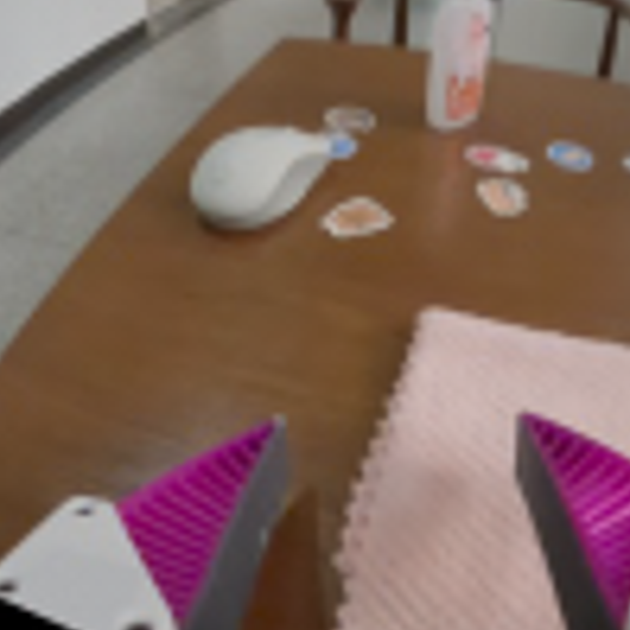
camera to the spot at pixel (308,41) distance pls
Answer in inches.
Around 22.6 inches
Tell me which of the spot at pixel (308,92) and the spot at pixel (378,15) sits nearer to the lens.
The spot at pixel (308,92)
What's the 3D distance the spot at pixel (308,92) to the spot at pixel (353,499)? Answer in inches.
Around 14.9 inches
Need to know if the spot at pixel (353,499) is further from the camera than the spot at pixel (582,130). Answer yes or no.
No
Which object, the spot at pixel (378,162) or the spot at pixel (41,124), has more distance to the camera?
The spot at pixel (41,124)
